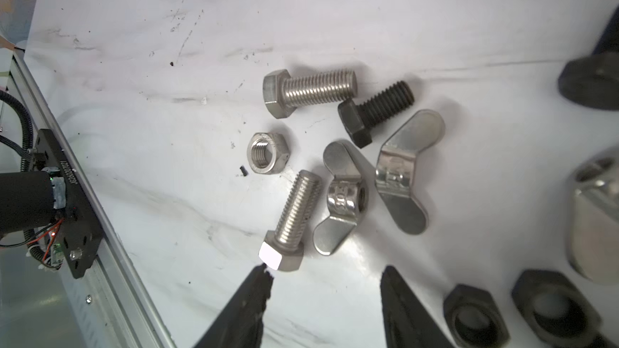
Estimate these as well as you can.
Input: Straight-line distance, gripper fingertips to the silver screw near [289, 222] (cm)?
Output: 4.2
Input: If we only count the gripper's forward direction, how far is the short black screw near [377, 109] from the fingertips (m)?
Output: 0.045
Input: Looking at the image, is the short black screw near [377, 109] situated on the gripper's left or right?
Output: right
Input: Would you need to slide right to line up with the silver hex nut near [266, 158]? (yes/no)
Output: no
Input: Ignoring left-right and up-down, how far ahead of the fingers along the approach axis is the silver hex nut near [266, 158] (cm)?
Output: 7.0
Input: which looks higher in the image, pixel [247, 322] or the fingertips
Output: the fingertips
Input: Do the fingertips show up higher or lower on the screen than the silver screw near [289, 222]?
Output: lower
